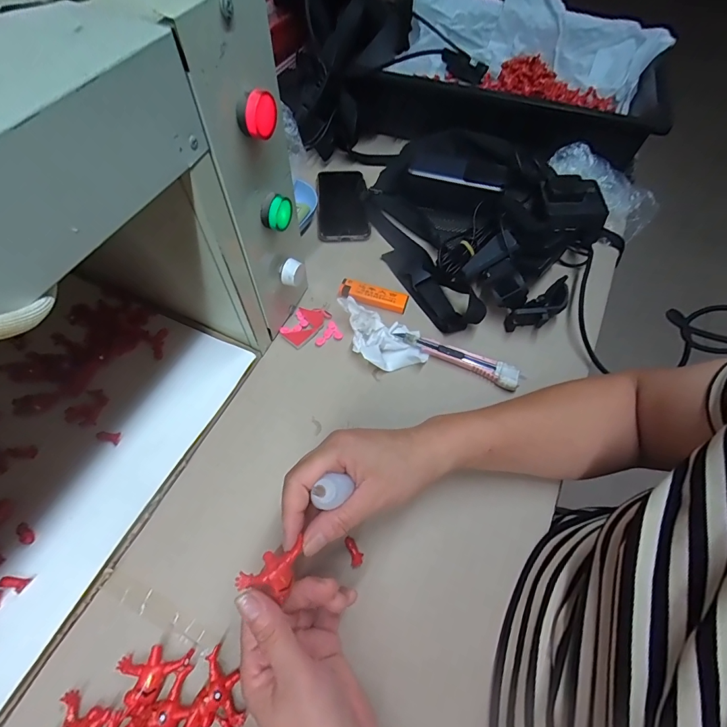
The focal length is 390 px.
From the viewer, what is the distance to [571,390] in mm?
346

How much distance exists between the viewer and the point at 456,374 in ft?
1.361

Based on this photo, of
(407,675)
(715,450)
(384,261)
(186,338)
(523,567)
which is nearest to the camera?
(715,450)

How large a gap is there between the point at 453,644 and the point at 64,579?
30.3 cm

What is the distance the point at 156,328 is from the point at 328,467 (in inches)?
10.51

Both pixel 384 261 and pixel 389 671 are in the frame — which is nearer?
pixel 389 671

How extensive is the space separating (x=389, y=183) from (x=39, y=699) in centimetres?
62.1

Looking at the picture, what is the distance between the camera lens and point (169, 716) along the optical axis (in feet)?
0.859

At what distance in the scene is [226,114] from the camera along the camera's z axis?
0.247m

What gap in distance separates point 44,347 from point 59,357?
0.083 feet

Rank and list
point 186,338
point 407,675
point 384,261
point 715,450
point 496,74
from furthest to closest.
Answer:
1. point 496,74
2. point 384,261
3. point 186,338
4. point 407,675
5. point 715,450

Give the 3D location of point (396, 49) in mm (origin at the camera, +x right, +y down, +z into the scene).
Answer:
(66, -621, 768)

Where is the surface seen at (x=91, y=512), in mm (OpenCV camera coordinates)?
(-228, 125, 325)

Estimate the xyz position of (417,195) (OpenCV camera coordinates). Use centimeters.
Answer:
(7.4, -23.0, 53.0)

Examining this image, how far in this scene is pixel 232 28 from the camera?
227 millimetres

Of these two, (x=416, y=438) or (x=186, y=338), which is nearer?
(x=416, y=438)

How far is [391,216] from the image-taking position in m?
0.534

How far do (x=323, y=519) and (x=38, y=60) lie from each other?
0.280 metres

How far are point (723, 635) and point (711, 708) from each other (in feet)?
0.098

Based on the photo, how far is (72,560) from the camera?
0.306 m

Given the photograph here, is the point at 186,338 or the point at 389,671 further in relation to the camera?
the point at 186,338

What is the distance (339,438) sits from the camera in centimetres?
27.8

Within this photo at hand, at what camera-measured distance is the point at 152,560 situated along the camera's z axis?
0.317 metres
